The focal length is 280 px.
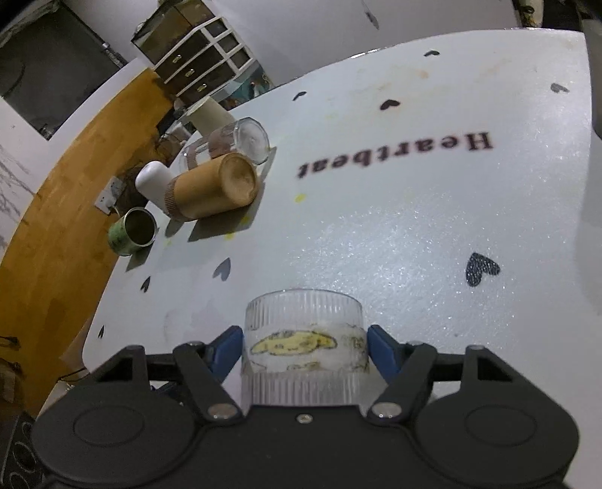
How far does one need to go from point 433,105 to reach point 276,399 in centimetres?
32.5

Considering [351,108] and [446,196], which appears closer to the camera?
[446,196]

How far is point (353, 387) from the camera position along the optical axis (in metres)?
0.111

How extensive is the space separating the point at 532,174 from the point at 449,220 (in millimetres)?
90

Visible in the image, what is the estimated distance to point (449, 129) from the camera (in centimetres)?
23.3

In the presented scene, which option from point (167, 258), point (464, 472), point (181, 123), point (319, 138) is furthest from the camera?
point (181, 123)

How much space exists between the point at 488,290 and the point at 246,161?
11.73 inches

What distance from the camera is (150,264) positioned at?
1.383 feet

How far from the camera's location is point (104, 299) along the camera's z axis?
492 mm

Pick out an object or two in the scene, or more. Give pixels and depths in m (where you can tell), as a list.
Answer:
- green tin mug [133,231]: 0.451 m
- cup [305,353]: 0.109 m
- clear glass [233,146]

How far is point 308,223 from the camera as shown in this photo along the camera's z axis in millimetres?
268

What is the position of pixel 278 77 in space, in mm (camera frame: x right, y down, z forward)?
(-129, -843, 1080)

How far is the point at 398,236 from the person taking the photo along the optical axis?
0.209 metres

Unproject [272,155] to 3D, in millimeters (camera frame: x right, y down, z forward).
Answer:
(-50, -151, 380)

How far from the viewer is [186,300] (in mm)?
312

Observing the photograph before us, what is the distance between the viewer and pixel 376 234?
0.220 metres

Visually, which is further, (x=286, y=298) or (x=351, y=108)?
(x=351, y=108)

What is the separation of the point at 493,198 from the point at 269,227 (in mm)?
218
